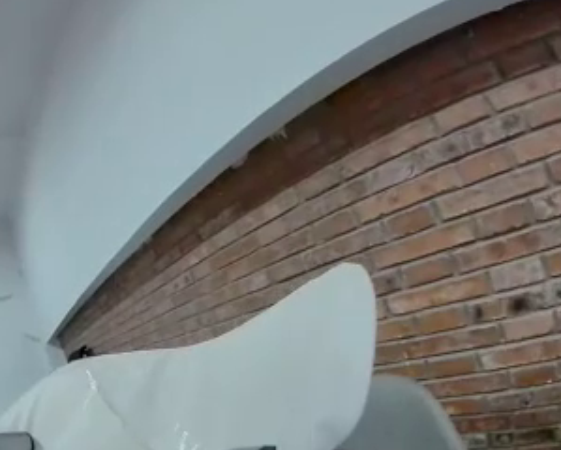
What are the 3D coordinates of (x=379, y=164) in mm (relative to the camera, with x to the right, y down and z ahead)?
(226, -147, 656)

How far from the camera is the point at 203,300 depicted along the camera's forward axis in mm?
1032

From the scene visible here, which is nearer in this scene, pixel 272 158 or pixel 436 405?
pixel 436 405

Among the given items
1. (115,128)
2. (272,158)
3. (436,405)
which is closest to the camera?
(436,405)

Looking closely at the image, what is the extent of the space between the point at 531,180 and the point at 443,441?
0.537m

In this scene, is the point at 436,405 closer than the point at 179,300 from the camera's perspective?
Yes

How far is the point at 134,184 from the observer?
3.288ft

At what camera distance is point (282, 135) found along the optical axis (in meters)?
0.802

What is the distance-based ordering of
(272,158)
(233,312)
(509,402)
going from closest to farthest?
1. (509,402)
2. (272,158)
3. (233,312)

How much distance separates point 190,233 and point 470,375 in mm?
991

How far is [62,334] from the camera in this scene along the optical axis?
2500mm

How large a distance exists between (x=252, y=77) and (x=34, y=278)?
3.097 m

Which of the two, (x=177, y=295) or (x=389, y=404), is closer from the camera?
(x=389, y=404)

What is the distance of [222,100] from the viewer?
733 mm

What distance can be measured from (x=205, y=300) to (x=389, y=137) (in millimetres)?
812

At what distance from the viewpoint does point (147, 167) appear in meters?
0.944

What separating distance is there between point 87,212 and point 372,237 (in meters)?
1.334

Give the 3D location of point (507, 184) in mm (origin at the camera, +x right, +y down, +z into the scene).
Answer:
(455, -108, 504)

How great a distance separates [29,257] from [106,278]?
6.294 ft

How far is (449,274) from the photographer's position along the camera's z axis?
1.866 feet

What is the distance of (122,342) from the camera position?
152.8 centimetres

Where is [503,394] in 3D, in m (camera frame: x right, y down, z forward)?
(0.531, 0.359, 0.473)

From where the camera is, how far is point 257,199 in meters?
0.858
